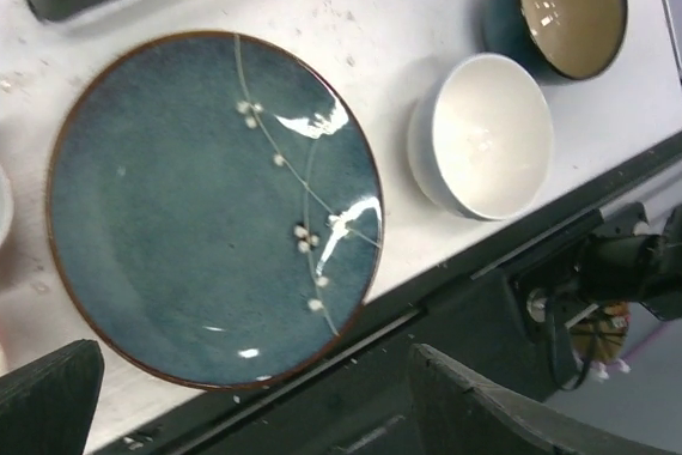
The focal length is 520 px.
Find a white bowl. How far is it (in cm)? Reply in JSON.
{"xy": [480, 131], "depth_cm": 41.3}
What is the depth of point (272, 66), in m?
0.318
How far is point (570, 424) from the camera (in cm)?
8.6
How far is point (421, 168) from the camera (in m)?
0.374
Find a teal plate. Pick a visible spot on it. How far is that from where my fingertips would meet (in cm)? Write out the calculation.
Where the fingertips would meet: at (253, 351), depth ~ 14.9 cm
Teal plate: at (215, 199), depth ~ 32.4 cm
Ahead = object depth - fingertip depth = 32.4 - 14.9 = 17.5 cm
Right of the fingertips ~ -2.9 cm
Down from the fingertips ~ -7.5 cm
Straight-line distance = sqrt(ahead**2 + right**2 + down**2) = sqrt(17.5**2 + (-2.9)**2 + (-7.5)**2) = 19.3 cm
